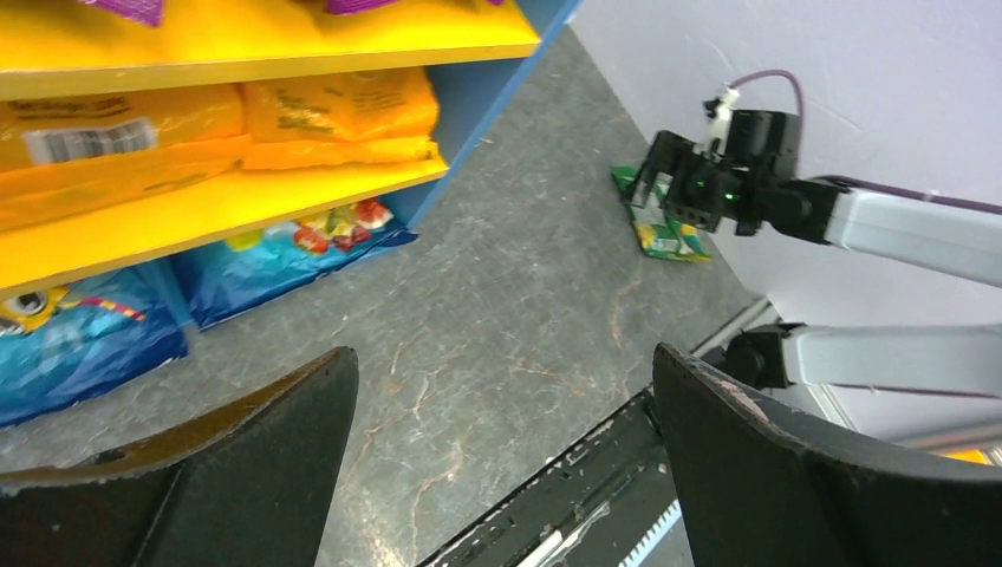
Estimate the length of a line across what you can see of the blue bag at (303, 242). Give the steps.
Physical size ≈ 17.9 cm
Endpoints: (182, 294), (386, 208)
Apparent size = sqrt((386 - 182)^2 + (294 - 208)^2) = 221 px
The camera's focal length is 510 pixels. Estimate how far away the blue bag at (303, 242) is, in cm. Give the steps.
Distance = focal length * physical size / apparent size = 510 * 17.9 / 221 = 41.3 cm
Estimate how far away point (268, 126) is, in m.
0.28
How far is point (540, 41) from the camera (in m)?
0.31
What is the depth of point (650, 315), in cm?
68.8
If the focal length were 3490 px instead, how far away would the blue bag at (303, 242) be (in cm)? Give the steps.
Distance = focal length * physical size / apparent size = 3490 * 17.9 / 221 = 282.7 cm
